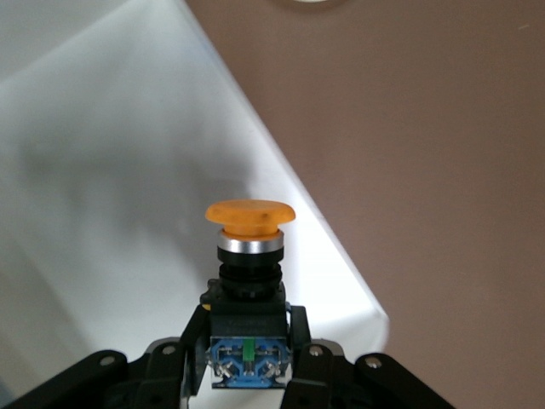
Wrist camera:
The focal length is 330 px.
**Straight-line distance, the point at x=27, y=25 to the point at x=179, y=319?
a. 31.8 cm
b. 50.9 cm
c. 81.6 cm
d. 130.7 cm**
a.

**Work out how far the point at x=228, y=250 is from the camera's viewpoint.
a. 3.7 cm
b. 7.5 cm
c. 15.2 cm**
c.

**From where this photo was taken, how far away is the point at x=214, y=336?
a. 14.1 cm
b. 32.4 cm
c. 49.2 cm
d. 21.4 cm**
a.

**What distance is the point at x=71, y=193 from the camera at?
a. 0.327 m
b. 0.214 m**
a.

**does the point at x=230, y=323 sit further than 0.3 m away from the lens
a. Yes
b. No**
b.

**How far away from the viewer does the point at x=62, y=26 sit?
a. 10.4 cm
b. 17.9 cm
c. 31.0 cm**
c.

